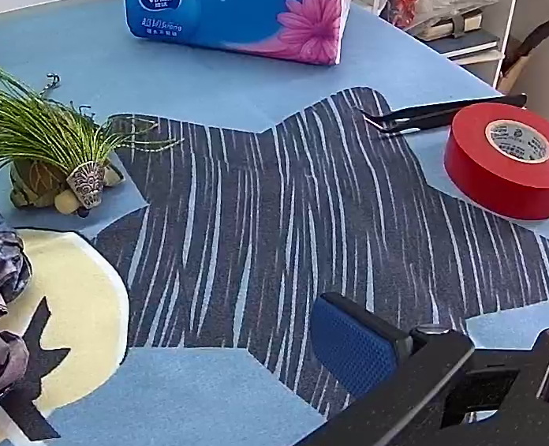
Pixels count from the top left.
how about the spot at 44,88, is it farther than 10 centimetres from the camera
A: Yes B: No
A
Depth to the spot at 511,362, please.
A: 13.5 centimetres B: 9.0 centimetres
B
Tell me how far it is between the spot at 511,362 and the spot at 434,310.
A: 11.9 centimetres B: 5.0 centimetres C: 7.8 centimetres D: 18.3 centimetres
A
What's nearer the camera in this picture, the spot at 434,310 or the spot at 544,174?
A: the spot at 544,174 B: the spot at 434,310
B
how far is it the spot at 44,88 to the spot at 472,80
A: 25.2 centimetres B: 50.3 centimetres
A
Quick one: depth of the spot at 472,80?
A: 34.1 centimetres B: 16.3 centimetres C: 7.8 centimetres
A
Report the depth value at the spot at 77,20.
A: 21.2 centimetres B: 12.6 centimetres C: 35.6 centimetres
C
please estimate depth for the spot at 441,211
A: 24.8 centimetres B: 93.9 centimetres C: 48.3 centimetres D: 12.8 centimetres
A
